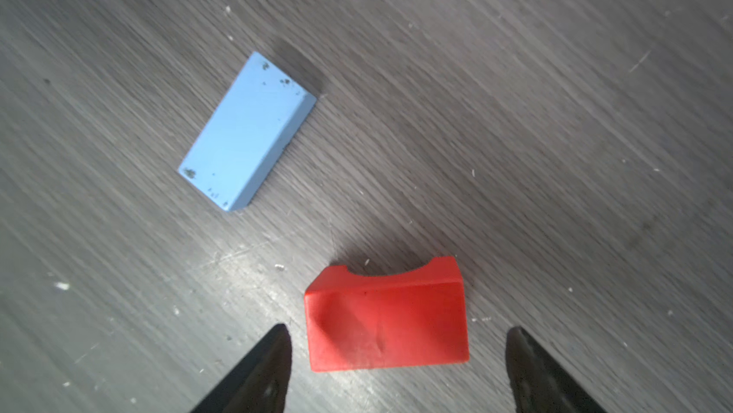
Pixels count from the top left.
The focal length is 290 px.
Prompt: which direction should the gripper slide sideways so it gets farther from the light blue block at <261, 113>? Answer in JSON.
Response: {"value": "right"}

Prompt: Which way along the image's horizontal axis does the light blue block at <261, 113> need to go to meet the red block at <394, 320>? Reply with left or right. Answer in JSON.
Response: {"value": "right"}

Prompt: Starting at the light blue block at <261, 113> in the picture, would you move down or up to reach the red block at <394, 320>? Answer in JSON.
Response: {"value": "down"}

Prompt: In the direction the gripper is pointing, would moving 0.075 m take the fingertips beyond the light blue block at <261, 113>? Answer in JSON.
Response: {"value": true}

